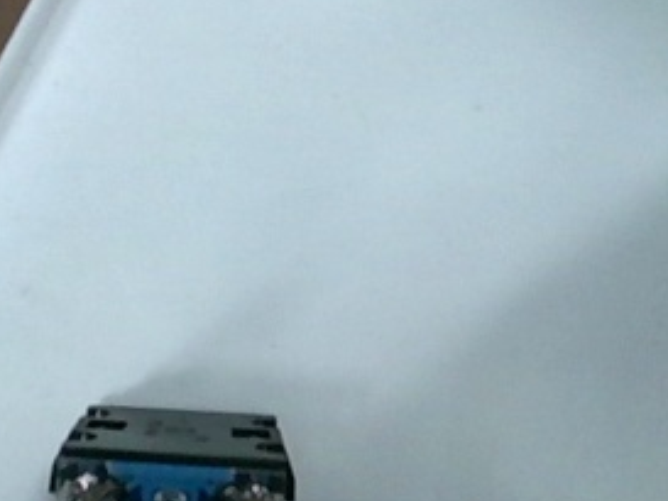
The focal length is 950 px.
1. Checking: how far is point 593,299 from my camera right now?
Estimated at 21.6 centimeters.
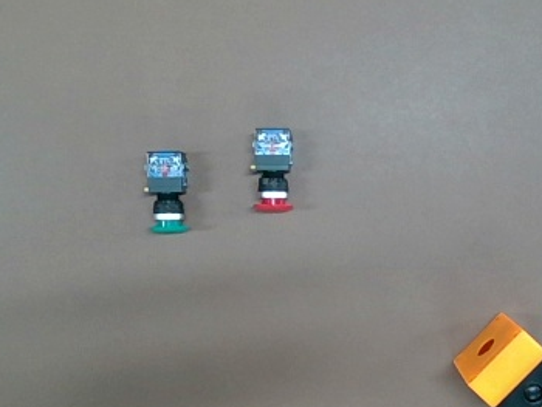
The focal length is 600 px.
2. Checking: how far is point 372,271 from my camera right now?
Estimated at 59.9 centimeters.
